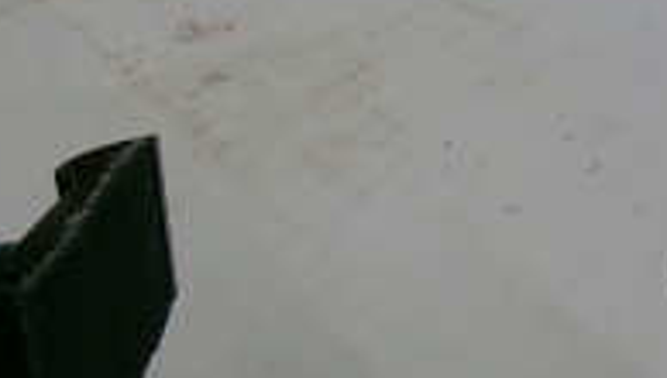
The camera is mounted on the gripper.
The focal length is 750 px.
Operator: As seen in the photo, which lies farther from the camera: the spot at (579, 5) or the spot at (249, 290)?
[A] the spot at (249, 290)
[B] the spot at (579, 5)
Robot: [B] the spot at (579, 5)
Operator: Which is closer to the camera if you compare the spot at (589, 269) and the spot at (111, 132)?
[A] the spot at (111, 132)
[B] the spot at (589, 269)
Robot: [B] the spot at (589, 269)
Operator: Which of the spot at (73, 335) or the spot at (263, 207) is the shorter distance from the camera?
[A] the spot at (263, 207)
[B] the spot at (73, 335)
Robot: [B] the spot at (73, 335)
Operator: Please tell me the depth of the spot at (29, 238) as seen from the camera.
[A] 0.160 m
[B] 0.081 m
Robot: [B] 0.081 m
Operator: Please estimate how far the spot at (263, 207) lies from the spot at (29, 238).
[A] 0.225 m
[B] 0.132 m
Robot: [B] 0.132 m
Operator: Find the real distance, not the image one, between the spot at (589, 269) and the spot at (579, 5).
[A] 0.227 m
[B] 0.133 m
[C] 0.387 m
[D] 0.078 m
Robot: [B] 0.133 m
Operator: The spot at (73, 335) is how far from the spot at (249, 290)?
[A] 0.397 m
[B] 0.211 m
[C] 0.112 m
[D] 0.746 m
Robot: [C] 0.112 m
